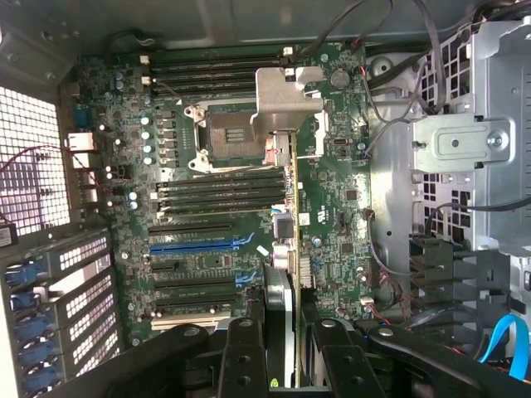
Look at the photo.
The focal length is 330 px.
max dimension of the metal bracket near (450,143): 8.5 centimetres
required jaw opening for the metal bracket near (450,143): 4.8 centimetres
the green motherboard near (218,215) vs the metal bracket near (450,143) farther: the green motherboard
